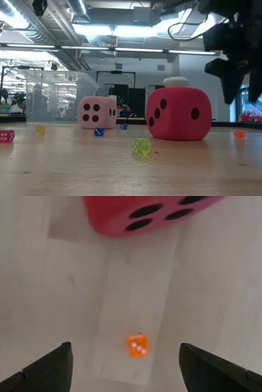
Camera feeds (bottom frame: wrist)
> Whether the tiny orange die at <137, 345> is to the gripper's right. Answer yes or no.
Yes.
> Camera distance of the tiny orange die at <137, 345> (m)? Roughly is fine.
~0.17 m.
